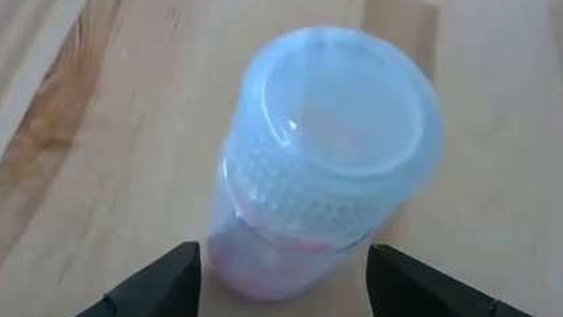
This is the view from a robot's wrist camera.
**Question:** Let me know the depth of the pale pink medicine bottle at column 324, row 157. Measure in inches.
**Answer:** 2.5

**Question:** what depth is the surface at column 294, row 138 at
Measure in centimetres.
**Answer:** 6.4

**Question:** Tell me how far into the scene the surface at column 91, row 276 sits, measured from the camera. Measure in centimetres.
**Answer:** 10.7

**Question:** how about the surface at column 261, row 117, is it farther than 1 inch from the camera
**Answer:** Yes.

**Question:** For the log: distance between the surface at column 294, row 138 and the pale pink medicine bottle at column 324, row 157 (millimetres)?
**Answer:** 5

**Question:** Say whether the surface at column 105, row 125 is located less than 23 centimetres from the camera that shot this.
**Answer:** Yes.

